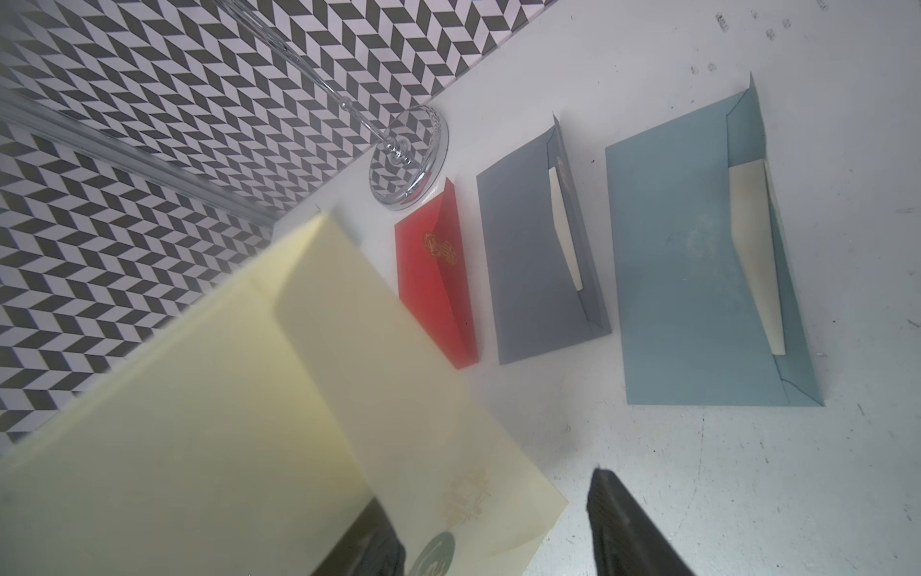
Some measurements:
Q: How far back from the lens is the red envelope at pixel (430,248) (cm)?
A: Somewhere near 34.9 cm.
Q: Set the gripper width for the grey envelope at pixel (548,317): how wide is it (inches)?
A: About 4.2 in.
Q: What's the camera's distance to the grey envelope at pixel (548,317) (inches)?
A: Close to 11.7 in.
